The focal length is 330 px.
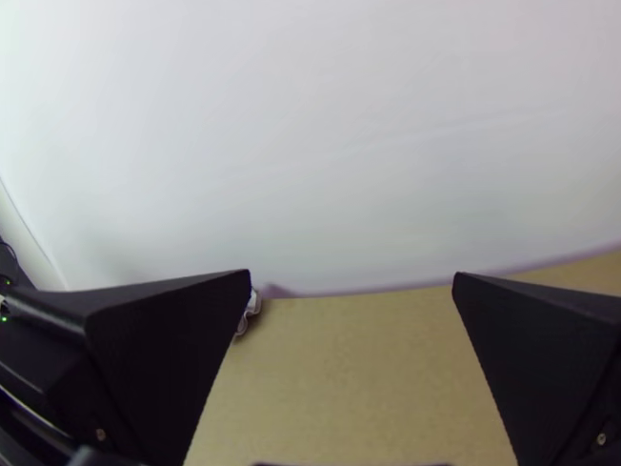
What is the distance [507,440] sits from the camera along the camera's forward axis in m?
0.254

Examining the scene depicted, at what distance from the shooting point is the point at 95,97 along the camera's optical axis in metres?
0.444

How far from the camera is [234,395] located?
44.2 centimetres

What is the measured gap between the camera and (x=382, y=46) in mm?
319

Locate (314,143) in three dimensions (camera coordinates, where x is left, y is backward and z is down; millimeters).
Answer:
(-4, -415, -116)

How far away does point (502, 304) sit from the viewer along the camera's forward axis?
71mm

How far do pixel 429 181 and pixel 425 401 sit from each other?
285 mm

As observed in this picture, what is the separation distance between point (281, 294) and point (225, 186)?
9.46 inches

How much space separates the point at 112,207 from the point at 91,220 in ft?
0.379

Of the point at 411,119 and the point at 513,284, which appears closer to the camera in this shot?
the point at 513,284

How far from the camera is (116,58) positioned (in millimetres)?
392

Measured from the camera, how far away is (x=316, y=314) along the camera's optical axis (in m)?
0.521

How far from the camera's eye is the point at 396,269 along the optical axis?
518 mm

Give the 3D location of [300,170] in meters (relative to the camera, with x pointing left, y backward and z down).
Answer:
(0.014, -0.444, -0.086)

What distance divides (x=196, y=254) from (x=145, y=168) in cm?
19.2

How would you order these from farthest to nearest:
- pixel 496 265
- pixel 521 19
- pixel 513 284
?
pixel 496 265, pixel 521 19, pixel 513 284

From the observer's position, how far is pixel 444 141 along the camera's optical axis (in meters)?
0.372

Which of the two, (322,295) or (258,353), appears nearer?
(258,353)

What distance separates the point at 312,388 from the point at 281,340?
10.8cm

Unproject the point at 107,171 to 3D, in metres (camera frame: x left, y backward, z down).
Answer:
(0.398, -0.537, -0.105)

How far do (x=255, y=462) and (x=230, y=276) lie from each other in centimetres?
37.9

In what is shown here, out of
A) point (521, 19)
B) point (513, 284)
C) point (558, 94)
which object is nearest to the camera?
point (513, 284)
